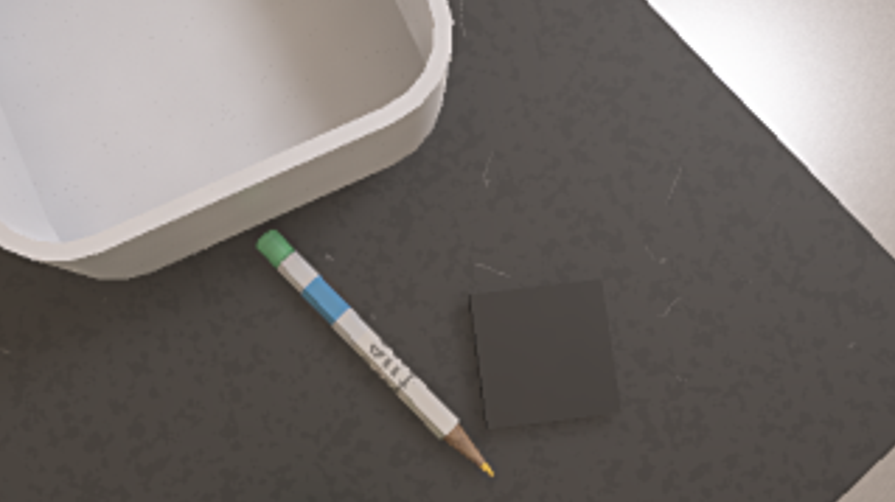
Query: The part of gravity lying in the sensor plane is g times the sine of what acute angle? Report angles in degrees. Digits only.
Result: 7
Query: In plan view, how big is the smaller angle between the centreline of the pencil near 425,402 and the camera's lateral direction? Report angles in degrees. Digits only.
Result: 46
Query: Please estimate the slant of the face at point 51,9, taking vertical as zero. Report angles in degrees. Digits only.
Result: 90
